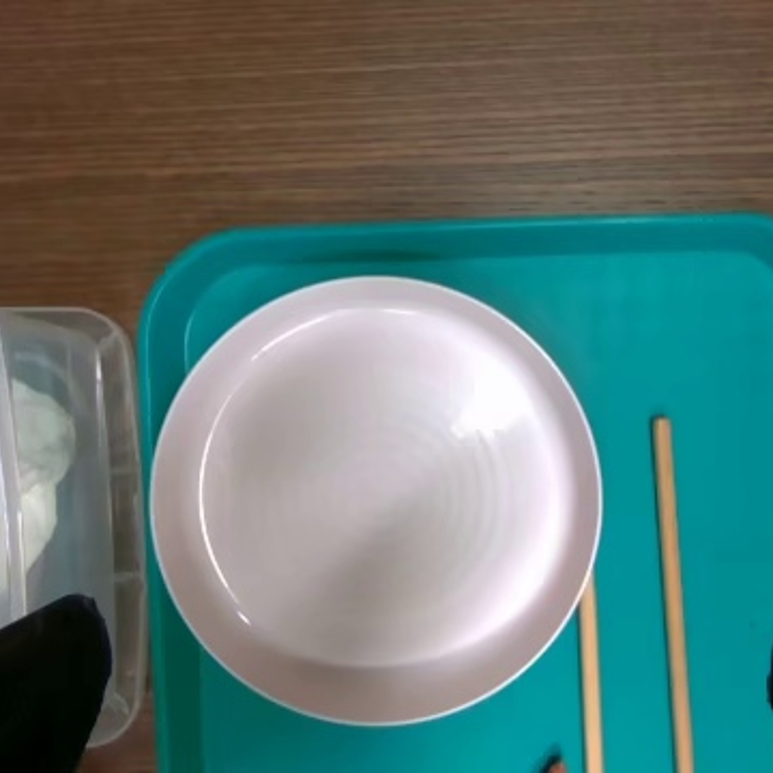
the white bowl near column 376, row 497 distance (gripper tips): 21 cm
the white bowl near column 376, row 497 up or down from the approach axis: down
